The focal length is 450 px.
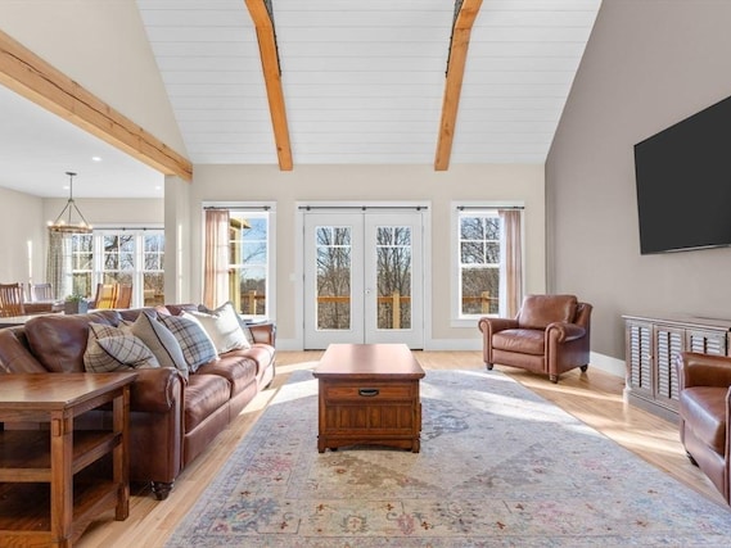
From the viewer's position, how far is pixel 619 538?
1873mm

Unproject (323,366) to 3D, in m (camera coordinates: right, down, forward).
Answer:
(-0.28, 0.60, 2.92)

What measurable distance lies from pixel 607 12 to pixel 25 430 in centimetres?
626

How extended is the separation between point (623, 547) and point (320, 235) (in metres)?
5.41

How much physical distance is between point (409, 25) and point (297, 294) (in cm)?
379

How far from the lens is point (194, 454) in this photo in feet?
8.12

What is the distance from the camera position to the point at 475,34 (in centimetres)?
514

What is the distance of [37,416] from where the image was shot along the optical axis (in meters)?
1.57

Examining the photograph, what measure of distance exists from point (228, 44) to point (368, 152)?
2301mm

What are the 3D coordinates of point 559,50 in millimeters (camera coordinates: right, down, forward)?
(2324, -2681, 5403)

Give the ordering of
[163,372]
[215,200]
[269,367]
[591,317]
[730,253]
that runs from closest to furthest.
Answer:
1. [163,372]
2. [730,253]
3. [269,367]
4. [591,317]
5. [215,200]

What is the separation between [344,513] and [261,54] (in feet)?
15.4

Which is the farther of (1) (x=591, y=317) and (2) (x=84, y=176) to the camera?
(2) (x=84, y=176)

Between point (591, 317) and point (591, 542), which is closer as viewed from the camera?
point (591, 542)

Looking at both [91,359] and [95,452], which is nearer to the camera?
[95,452]

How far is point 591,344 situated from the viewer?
5.53 metres

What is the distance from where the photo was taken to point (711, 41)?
3.60 metres

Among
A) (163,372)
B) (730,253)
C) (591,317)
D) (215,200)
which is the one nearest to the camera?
(163,372)

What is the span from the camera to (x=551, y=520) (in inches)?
79.0

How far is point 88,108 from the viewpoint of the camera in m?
3.88

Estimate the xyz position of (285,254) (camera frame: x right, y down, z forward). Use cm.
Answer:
(-118, -29, 663)

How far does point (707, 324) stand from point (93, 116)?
5.15 meters

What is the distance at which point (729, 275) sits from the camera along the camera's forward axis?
3445 mm
